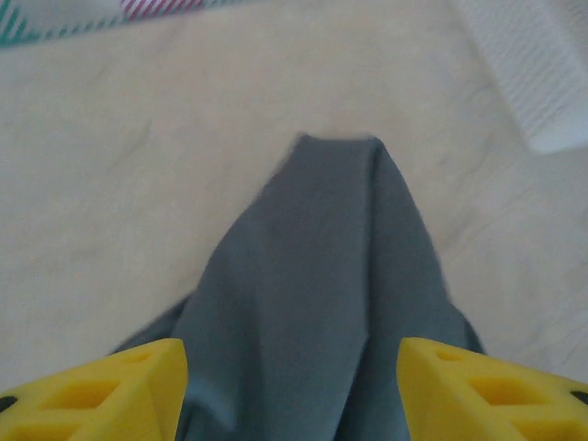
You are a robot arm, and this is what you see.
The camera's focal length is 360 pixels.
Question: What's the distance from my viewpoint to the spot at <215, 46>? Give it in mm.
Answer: 368 mm

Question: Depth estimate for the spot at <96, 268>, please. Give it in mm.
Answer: 277 mm

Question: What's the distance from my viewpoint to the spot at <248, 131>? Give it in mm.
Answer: 339 mm

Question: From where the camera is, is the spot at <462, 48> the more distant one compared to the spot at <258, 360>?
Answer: yes

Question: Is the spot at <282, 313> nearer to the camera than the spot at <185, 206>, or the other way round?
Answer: the spot at <282, 313>

